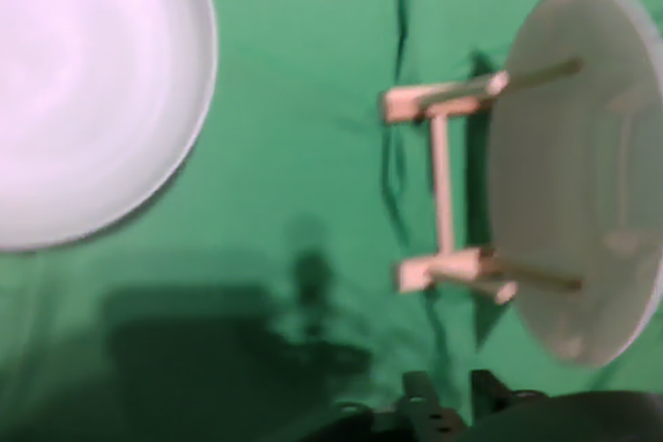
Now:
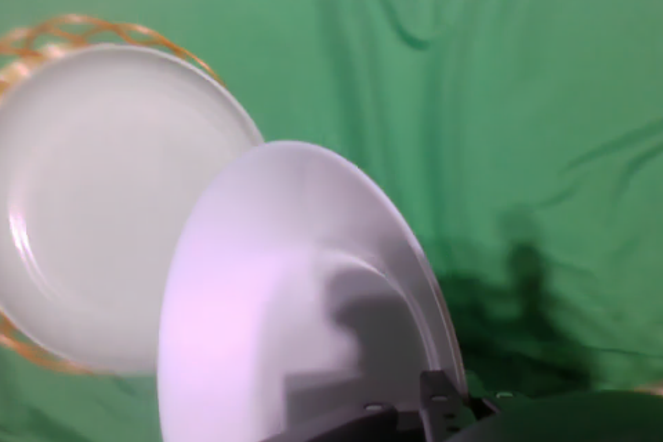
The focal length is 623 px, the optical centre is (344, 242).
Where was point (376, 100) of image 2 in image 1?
out of view
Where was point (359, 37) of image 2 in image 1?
out of view
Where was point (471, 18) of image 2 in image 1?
out of view
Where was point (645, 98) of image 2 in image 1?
hidden
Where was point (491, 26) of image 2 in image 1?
out of view
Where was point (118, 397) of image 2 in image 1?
out of view
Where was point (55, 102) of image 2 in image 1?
out of view
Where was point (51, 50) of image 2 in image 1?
out of view
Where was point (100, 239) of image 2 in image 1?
out of view
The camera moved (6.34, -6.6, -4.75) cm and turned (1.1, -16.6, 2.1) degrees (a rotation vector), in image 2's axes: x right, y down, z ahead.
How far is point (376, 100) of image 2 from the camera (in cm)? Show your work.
Match in image 1: out of view, so can't triangulate
Depth: about 43.9 cm
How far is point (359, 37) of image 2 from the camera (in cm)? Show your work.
Match in image 1: out of view, so can't triangulate
Depth: about 43.5 cm
